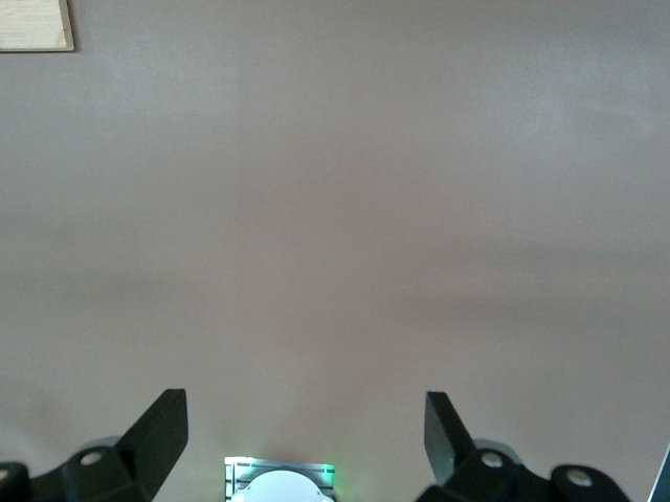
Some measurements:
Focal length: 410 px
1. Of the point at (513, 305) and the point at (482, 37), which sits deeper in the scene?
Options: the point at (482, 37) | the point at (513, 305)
the point at (513, 305)
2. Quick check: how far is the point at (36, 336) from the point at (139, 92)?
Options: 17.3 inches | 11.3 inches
17.3 inches
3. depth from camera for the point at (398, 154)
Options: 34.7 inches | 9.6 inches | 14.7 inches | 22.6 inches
22.6 inches
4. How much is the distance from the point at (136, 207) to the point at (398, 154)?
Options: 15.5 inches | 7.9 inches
15.5 inches
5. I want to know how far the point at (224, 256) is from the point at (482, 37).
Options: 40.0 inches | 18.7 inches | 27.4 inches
18.7 inches
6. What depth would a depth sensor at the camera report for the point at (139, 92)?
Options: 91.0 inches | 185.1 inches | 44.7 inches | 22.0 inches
22.0 inches
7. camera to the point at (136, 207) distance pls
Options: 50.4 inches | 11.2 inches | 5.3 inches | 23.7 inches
23.7 inches
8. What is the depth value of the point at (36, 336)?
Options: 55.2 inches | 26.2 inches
26.2 inches
